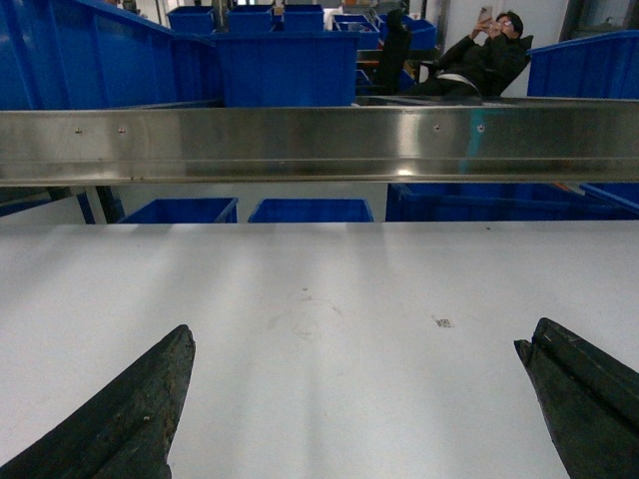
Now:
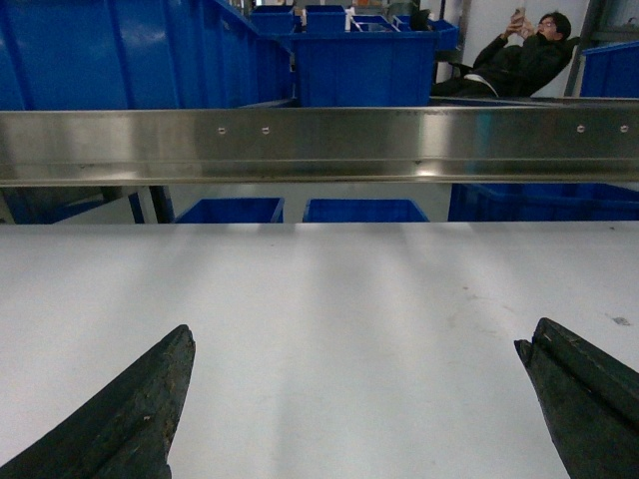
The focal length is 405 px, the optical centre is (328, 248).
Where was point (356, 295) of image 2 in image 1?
[195, 295]
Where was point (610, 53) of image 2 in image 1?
[549, 52]
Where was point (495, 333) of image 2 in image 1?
[310, 334]
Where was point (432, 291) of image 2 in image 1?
[272, 292]
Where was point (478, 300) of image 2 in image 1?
[313, 301]
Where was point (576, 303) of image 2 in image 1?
[410, 304]
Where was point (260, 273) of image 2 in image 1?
[112, 273]
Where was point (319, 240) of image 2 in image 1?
[190, 241]
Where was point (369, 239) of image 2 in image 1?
[240, 240]
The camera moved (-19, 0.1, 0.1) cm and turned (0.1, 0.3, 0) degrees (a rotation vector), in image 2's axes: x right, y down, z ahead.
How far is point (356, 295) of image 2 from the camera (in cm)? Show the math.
Same point in image 1: (195, 295)
Lens distortion: small
Corrected for the turn = (195, 295) rotated by (-0.1, -0.3, 0) degrees = (193, 296)
Parallax in x = 193 - 356 = -163 px
Pixels from centre = 193 - 328 = -135 px
Depth = (focal length * move right - pixels from centre * move ahead) / parallax = (405 * (-19) - (-135) * 0.1) / (-163) = (-7695 - (-13.5)) / (-163) = -7681.5 / (-163) = 47.1 cm
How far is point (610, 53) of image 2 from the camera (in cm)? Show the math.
Same point in image 1: (549, 52)
Lens distortion: small
Corrected for the turn = (549, 52) rotated by (-0.1, -0.3, 0) degrees = (546, 53)
Parallax in x = 546 - 610 = -64 px
Pixels from centre = 546 - 328 = 218 px
Depth = (focal length * move right - pixels from centre * move ahead) / parallax = (405 * (-19) - 218 * 0.1) / (-64) = (-7695 - 21.8) / (-64) = -7716.8 / (-64) = 120.6 cm
